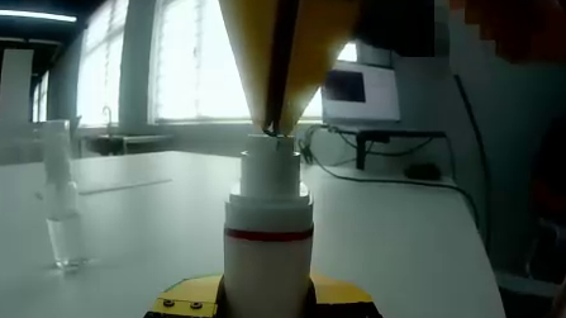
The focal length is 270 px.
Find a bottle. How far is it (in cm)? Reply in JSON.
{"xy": [267, 208], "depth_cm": 8.0}
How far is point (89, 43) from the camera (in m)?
2.83
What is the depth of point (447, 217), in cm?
29.2
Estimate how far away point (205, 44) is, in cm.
168.1
